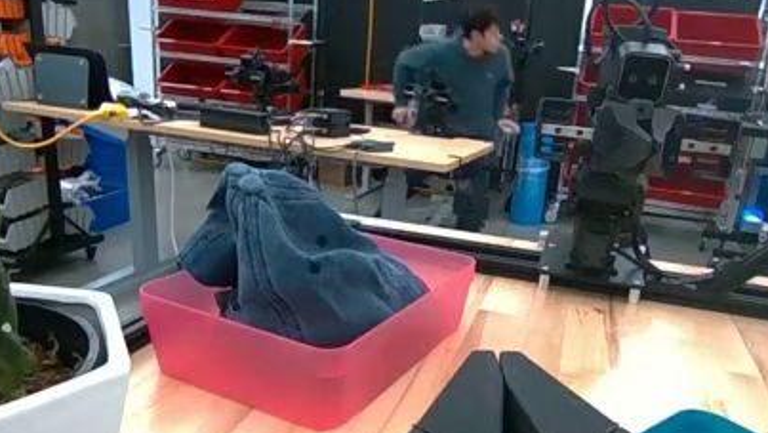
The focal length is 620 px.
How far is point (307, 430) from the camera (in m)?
0.44
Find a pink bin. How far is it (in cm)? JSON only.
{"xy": [309, 384], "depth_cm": 42.3}
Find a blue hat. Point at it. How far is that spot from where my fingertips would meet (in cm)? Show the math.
Where the fingertips would meet: pixel (500, 384), depth ≈ 11.0 cm
Blue hat: pixel (275, 248), depth ≈ 43.2 cm
Ahead = object depth − fingertip depth = 43.2 − 11.0 = 32.2 cm
Right of the fingertips ≈ -12.8 cm
Down from the fingertips ≈ -3.8 cm
Distance = √(ahead² + right² + down²) = √(32.2² + (-12.8)² + (-3.8)²) = 34.9 cm
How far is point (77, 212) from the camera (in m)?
3.21
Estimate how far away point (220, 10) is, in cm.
514.7
